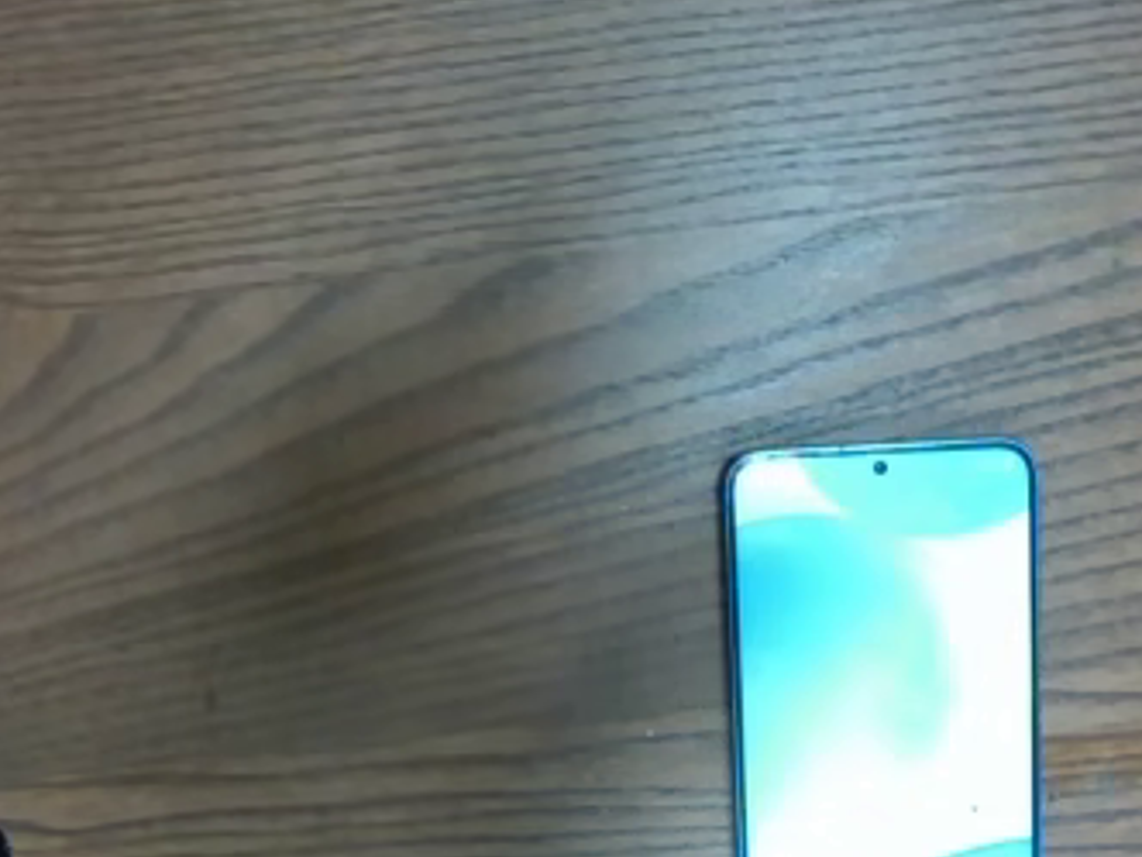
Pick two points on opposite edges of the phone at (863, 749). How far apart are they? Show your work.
True size ≈ 7.4 cm
Endpoints: (737, 755), (1036, 743)
Apparent size = sqrt((1036 - 737)^2 + (755 - 743)^2) = 299 px
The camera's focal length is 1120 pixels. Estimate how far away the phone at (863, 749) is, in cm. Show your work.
Depth = focal length * true size / apparent size = 1120 * 7.4 / 299 = 27.7 cm
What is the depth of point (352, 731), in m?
0.291
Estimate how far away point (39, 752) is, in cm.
29.4
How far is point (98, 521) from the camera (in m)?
0.287
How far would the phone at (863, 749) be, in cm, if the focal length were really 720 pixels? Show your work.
Depth = focal length * true size / apparent size = 720 * 7.4 / 299 = 17.8 cm
